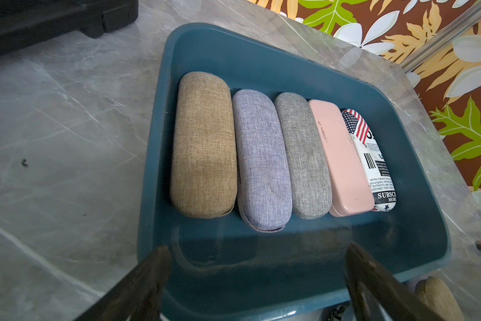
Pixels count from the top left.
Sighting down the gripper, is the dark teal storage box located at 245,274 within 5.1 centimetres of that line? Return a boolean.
false
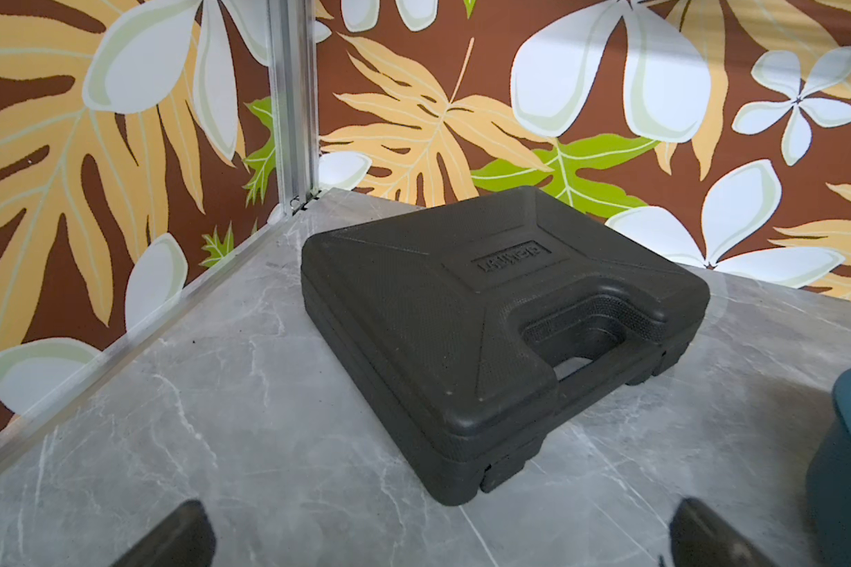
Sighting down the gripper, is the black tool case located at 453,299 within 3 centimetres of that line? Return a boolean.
false
